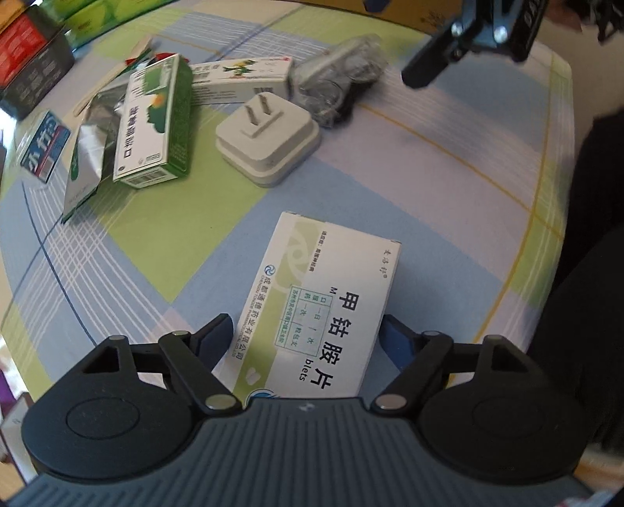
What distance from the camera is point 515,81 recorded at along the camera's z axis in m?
0.235

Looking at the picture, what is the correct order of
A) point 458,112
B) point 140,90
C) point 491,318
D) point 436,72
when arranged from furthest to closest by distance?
point 458,112 > point 140,90 > point 491,318 > point 436,72

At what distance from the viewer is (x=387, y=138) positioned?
21.2cm

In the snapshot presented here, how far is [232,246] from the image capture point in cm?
19.1

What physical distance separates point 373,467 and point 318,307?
0.329 feet

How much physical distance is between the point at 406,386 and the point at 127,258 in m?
0.211

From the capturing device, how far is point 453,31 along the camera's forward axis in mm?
101

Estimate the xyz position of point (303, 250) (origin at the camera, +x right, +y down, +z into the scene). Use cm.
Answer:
(-0.2, 0.1, 15.1)

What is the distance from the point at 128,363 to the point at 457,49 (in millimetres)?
190

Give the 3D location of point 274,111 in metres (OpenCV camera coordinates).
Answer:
(-0.023, -0.098, 0.190)

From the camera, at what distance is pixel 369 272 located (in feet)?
0.476

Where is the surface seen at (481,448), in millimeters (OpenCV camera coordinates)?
(34, 39, 39)

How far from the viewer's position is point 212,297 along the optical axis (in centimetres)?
18.1

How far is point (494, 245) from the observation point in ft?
0.581

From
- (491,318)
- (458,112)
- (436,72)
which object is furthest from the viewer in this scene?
(458,112)

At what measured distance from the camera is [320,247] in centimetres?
15.1

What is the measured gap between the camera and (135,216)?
0.678 feet

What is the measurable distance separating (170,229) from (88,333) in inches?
4.36

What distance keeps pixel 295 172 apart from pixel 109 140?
0.165m

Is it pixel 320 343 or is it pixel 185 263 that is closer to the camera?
pixel 320 343

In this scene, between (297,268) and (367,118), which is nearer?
(297,268)

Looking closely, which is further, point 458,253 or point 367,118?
point 367,118

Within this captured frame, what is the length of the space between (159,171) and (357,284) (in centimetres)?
16.2
